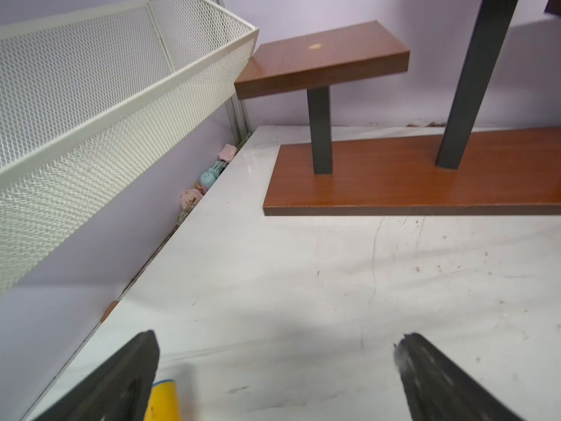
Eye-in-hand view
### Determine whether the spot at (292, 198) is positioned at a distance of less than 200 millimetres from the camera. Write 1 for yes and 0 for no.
0

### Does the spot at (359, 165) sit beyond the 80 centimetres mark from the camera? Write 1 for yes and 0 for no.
0

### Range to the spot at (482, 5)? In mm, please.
216 millimetres

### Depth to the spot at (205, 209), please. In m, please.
0.371 metres

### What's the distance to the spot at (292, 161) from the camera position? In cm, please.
39.1 centimetres

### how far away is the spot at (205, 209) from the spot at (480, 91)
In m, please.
0.355 metres

